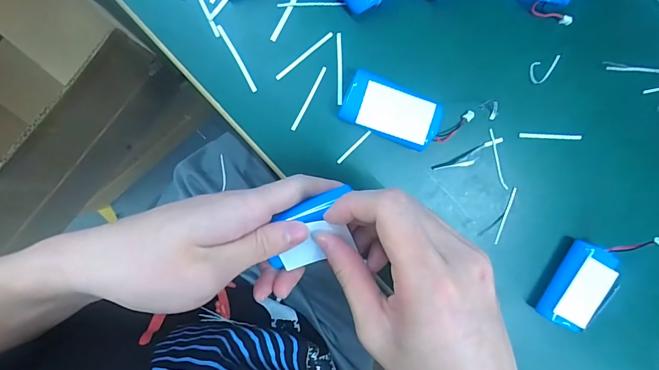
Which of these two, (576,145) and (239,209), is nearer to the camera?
(239,209)

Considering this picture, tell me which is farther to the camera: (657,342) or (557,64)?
(657,342)

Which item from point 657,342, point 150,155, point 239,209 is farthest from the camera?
point 150,155

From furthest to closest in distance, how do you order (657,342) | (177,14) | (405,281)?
1. (657,342)
2. (177,14)
3. (405,281)

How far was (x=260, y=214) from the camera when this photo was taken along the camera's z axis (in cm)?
22.1

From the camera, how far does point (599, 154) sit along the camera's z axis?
1.012 ft

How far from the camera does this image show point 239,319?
37.3 cm

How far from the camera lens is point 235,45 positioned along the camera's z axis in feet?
0.874

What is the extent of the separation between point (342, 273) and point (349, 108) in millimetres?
113

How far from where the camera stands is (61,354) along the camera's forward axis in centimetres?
25.9

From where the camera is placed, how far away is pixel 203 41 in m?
0.264

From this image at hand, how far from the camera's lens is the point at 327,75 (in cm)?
27.4

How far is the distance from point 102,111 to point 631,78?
53.4cm

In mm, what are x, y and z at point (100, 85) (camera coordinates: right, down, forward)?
(-252, -109, 418)

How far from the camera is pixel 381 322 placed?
0.663 ft

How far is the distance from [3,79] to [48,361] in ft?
1.619

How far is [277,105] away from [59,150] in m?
0.319

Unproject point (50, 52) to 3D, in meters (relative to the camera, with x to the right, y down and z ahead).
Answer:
(-0.320, -0.153, 0.436)

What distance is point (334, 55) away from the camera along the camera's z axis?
0.273 meters

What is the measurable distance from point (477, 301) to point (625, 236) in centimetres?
21.9

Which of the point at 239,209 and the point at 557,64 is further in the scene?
the point at 557,64

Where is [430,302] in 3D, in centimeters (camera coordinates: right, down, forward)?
(4.5, 5.3, 17.0)

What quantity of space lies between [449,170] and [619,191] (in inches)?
5.90
